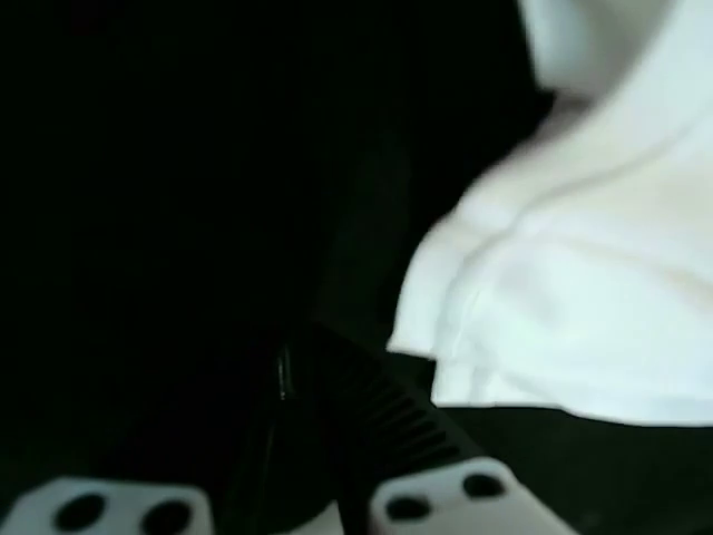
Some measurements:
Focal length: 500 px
> In this picture, how far from the camera is the surface at (372, 259)?
about 122 mm
> Please compute the straight-line distance between the hem at (468, 369) and the surface at (577, 212).
about 49 mm
> Between the hem at (468, 369) and the surface at (129, 509), which is at greater depth?
the hem at (468, 369)
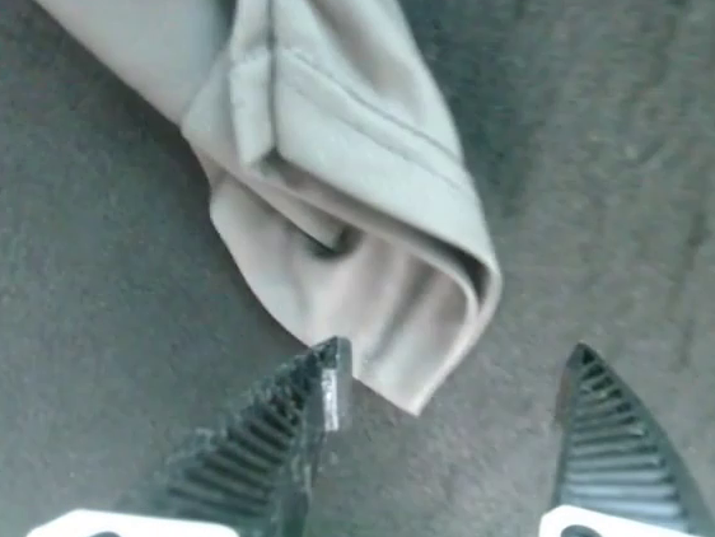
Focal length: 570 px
> In this picture, how far from the camera is the grey shirt at (349, 209)?
about 137 mm
> Please compute the straight-line distance between the grey shirt at (349, 209) and the surface at (444, 1).
about 57 mm
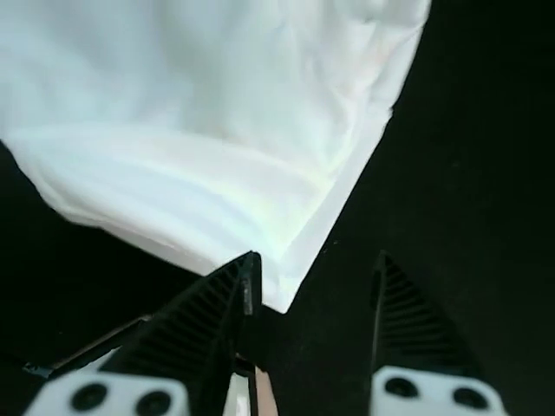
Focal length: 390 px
> In this picture, how far from the camera is the surface at (488, 100)?
about 188 mm
> Please compute the straight-line distance between the surface at (473, 107) and the surface at (342, 229).
about 86 mm
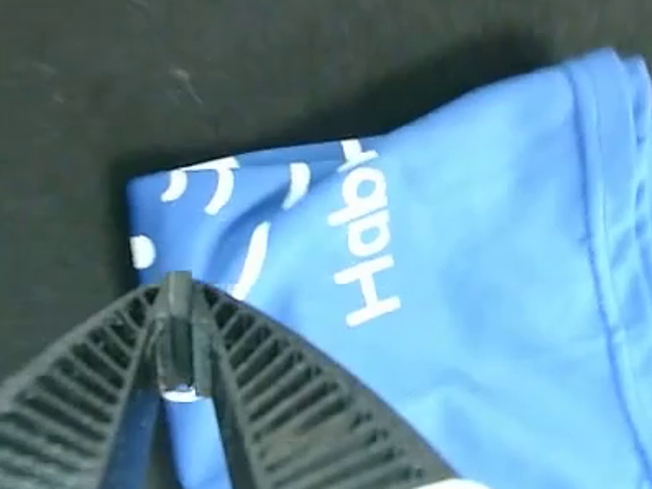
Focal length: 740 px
> In this picture, how far from the camera is the blue shirt at (501, 306)?
about 237 mm
> Please compute the straight-line distance between the surface at (629, 66) and the blue shirt at (501, 306).
about 82 mm
